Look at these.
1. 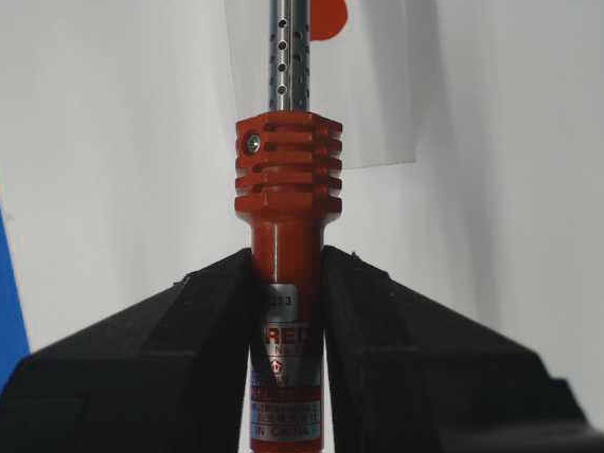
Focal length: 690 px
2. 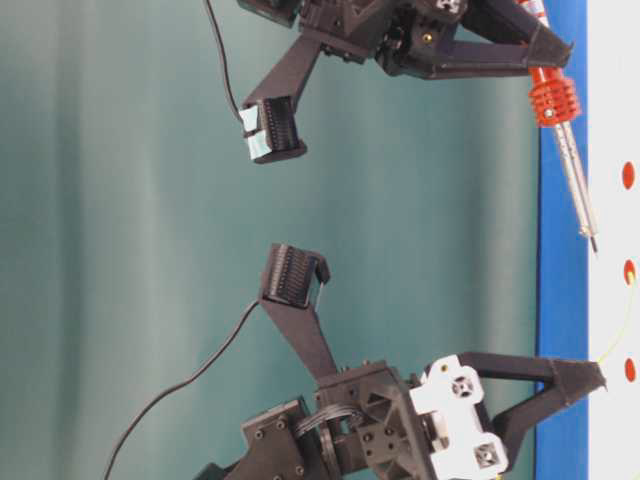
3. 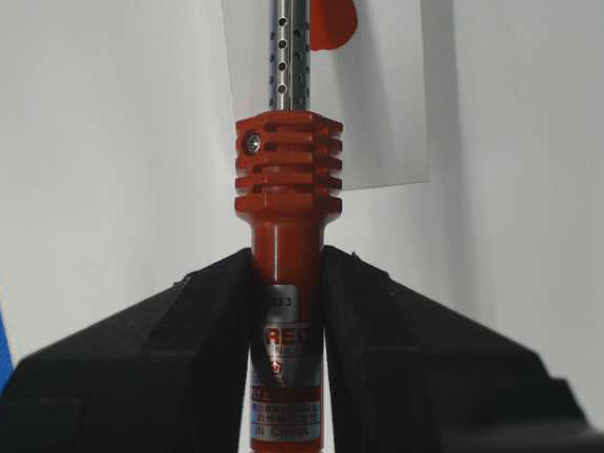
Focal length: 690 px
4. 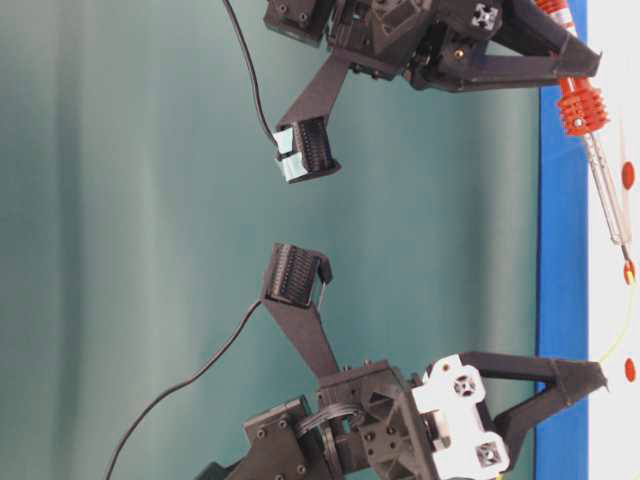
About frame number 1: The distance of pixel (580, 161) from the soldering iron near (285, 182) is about 12.9 centimeters.
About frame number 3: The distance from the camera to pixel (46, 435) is 6.9 centimeters.
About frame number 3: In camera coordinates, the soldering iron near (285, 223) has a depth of 14.9 centimeters.
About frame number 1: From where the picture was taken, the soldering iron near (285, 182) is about 14.8 centimeters away.
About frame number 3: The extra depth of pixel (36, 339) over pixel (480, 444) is 15.4 centimeters.
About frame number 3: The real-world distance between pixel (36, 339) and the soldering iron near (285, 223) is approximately 11.8 centimeters.
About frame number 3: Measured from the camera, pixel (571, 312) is 22.3 centimeters away.
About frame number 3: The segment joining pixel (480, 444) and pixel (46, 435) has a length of 4.4 centimeters.
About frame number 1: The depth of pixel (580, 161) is 23.2 centimeters.
